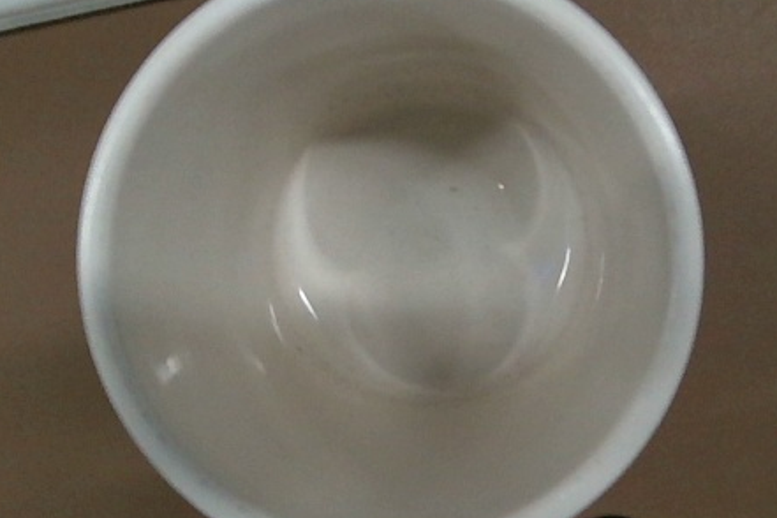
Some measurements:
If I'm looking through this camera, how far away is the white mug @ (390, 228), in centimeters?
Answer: 17.9 cm
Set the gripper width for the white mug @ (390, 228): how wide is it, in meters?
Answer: 0.097 m
